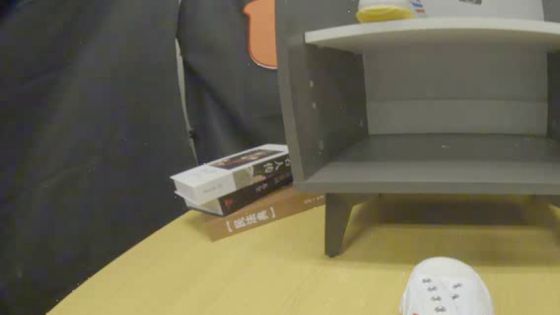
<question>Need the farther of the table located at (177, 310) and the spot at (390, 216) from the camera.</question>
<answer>My answer is the spot at (390, 216).</answer>
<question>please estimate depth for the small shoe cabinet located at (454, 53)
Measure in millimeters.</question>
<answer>It's about 452 mm away.</answer>
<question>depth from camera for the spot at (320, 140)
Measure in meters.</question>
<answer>Close to 0.404 m.</answer>
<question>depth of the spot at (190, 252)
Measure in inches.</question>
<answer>Roughly 20.4 in.</answer>
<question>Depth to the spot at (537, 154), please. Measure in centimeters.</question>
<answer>Roughly 31.3 cm from the viewpoint.</answer>
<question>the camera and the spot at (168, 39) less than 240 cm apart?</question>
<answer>Yes</answer>
